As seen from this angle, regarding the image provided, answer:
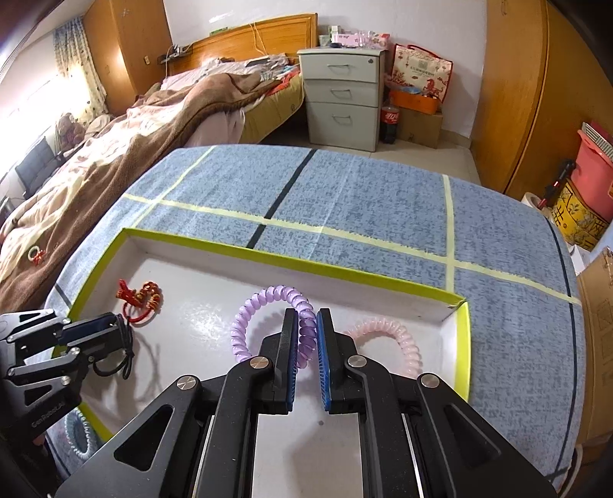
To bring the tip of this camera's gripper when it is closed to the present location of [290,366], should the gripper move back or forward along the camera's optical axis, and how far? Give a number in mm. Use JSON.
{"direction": "back", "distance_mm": 55}

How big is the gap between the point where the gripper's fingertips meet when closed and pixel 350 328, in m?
0.027

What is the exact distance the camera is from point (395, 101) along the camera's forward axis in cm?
104.5

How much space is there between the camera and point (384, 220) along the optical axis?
0.185 metres

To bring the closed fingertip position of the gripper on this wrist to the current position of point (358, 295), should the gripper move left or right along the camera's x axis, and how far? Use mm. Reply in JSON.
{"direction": "right", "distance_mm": 30}

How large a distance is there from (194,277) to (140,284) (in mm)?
60

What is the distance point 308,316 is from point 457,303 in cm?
8.4

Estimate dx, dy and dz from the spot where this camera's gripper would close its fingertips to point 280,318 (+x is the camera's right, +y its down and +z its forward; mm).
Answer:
(-16, 1, 15)

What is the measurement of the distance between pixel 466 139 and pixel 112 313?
1824mm

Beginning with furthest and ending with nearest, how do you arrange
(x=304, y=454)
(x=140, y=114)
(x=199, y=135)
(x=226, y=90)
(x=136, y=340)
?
(x=140, y=114)
(x=226, y=90)
(x=199, y=135)
(x=136, y=340)
(x=304, y=454)

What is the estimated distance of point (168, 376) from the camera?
0.403ft

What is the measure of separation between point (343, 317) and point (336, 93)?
3.891ft

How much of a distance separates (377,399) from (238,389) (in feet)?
0.134

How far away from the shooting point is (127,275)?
178mm

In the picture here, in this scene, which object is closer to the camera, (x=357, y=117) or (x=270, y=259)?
(x=270, y=259)

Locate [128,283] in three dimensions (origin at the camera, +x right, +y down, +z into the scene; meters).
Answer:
(-0.162, 0.024, 0.173)

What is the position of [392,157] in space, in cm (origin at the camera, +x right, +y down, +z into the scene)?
(47.4, -54.4, 113.7)

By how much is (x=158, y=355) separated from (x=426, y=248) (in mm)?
214

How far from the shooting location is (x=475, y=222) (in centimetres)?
17.4

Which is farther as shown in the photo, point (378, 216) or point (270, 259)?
point (378, 216)

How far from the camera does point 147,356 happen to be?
131mm

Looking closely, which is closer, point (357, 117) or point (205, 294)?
point (205, 294)

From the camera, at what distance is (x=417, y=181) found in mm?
211

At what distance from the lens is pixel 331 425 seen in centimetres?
10.3

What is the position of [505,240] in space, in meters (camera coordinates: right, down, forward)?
(0.187, -0.016, 0.159)

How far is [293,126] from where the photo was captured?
129.1 cm

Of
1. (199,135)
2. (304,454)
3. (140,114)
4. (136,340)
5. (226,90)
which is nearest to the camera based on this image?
(304,454)
